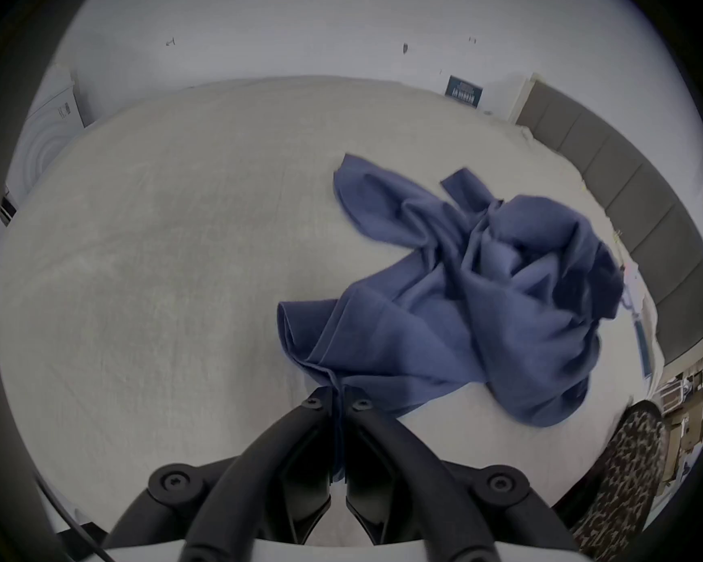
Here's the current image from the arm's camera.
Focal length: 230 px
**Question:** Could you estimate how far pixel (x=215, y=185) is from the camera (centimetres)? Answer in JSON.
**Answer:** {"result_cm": 19.2}

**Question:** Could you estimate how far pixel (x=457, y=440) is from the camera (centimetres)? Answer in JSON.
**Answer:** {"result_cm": 11.8}

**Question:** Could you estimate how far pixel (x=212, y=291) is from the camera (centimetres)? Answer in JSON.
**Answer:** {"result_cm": 13.9}

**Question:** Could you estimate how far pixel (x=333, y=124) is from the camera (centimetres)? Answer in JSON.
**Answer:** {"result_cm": 29.8}

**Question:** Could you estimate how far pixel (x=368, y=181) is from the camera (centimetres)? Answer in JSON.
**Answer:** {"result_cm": 19.7}

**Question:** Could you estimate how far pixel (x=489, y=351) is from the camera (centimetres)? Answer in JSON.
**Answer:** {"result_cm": 13.9}

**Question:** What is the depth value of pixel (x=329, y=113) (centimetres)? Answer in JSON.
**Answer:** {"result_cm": 32.4}

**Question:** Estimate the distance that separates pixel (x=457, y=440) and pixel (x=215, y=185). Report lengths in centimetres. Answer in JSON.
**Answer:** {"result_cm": 30.1}

